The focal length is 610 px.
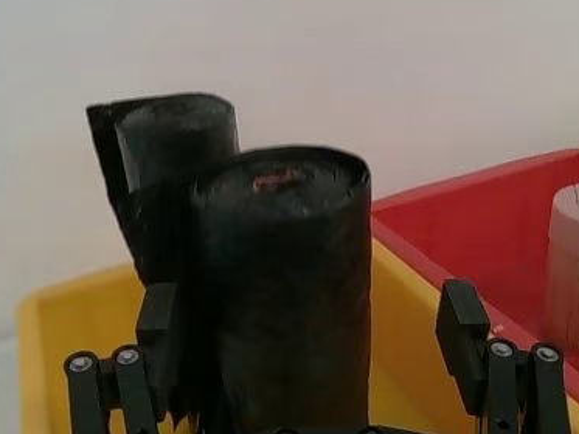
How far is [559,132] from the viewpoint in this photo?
54.7 centimetres

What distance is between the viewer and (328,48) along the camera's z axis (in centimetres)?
44.2

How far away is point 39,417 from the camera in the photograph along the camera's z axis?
0.842 ft

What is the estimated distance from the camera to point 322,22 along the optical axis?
1.417 ft

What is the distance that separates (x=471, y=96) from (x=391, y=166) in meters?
0.087

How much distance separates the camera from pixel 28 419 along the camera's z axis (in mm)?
256

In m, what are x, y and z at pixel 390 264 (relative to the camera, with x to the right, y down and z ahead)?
(0.055, 0.026, 0.333)

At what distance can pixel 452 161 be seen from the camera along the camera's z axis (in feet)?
1.714

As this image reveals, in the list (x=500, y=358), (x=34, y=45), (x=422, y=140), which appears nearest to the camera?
(x=500, y=358)

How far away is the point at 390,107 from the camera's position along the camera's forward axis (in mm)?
479

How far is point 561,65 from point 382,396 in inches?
13.26

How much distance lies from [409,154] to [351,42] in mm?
109

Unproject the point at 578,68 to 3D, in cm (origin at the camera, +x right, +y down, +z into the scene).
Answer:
(24.9, -12.8, 52.4)

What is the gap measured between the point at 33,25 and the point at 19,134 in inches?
2.73

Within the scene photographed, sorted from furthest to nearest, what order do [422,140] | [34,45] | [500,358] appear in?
[422,140]
[34,45]
[500,358]

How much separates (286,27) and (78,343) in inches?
9.74

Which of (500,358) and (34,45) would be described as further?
(34,45)

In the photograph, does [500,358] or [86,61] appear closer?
[500,358]

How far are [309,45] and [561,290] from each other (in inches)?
9.22

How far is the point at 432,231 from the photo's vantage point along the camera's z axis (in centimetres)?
41.8

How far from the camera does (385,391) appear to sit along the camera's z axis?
35.0 cm

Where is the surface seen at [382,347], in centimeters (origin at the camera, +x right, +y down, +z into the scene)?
(5.5, 7.7, 35.6)

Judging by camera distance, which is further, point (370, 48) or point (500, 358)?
point (370, 48)
